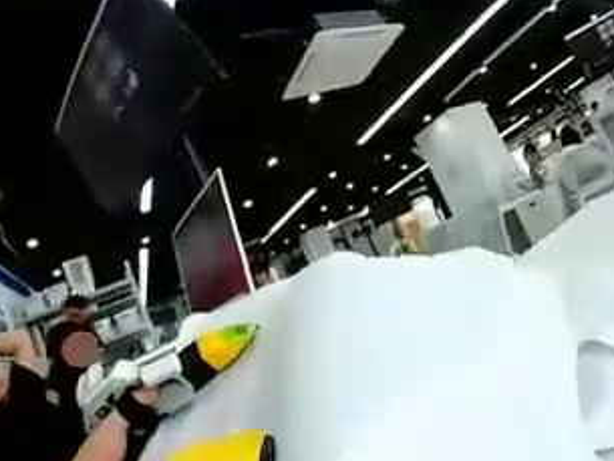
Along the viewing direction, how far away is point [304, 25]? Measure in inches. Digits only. 126
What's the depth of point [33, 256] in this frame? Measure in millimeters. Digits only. 4732
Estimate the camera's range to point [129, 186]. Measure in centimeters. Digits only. 93
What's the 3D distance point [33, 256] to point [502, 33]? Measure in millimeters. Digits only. 6868
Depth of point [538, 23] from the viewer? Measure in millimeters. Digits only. 4719
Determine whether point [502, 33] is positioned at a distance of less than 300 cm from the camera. no
